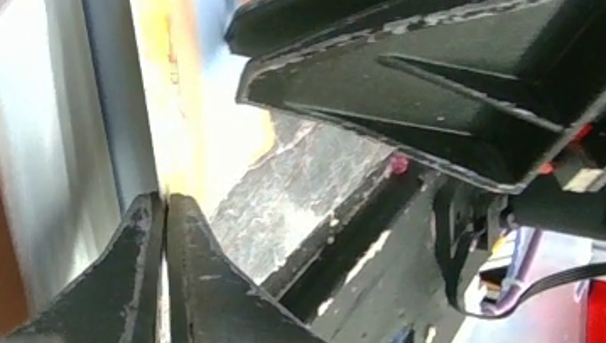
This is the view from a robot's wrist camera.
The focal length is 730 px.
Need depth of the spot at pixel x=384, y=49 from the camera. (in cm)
18.3

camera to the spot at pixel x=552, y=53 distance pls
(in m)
0.193

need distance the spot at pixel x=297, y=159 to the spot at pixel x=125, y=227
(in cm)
15.0

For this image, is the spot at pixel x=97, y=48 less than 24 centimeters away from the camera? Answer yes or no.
Yes

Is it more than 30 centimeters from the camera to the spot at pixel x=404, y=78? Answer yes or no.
No

